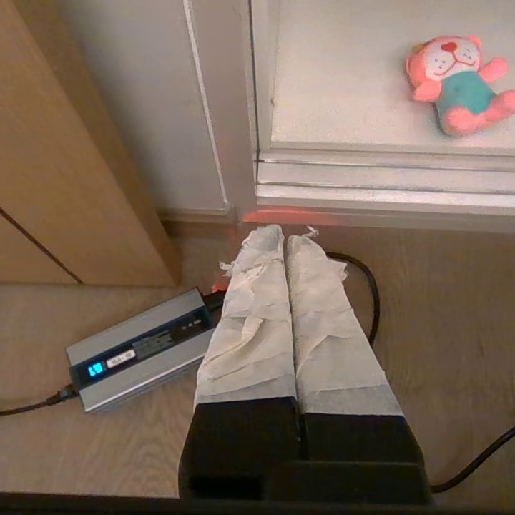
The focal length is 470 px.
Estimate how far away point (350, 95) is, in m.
0.764
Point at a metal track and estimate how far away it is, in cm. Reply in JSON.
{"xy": [455, 178], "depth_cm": 70.4}
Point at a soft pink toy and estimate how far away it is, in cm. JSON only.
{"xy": [459, 83], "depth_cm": 68.0}
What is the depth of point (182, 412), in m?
0.670
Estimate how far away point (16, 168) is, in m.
0.441
